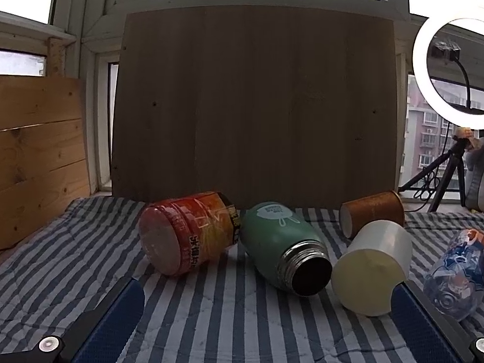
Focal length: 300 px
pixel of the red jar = (189, 234)
